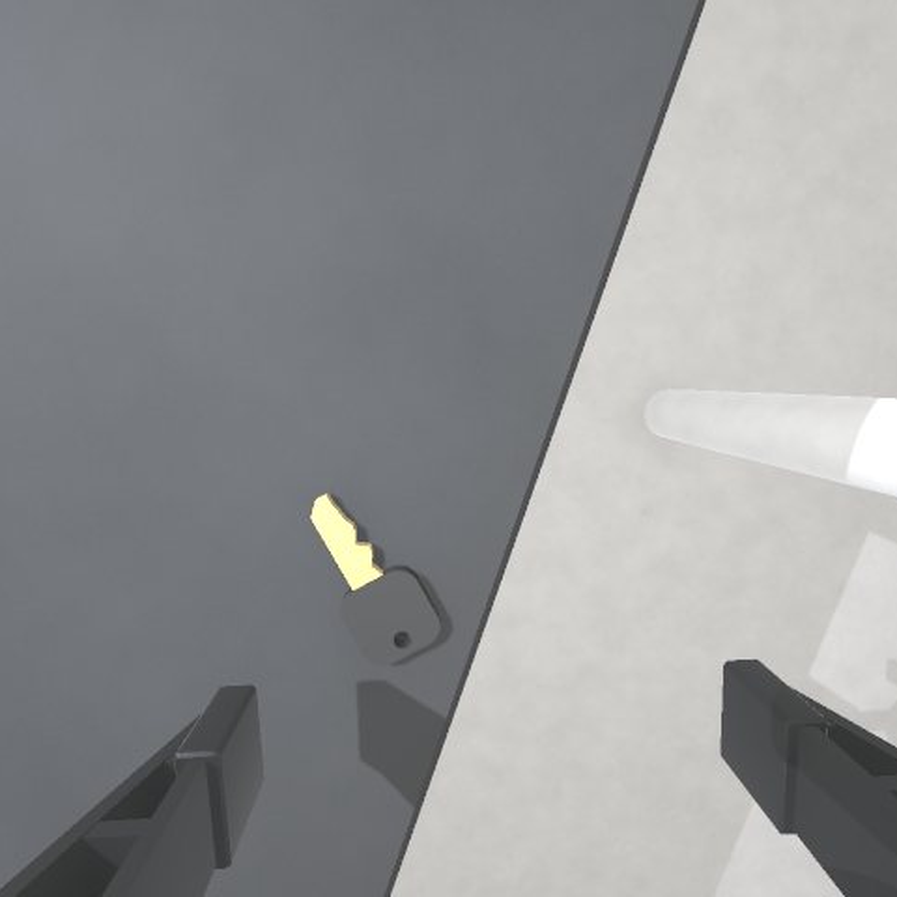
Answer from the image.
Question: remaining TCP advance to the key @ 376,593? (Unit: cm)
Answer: 2.3 cm ahead.

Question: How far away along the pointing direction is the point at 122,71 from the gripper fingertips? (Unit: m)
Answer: About 0.029 m.

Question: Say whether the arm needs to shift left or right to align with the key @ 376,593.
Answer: Pretty sure it's left.

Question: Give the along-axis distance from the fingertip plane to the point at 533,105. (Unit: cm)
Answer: 2.8 cm forward.

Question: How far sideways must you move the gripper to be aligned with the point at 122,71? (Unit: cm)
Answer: Close to 7.4 cm to the left.

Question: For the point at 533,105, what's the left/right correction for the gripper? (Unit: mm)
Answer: Something like 10 mm to the right.

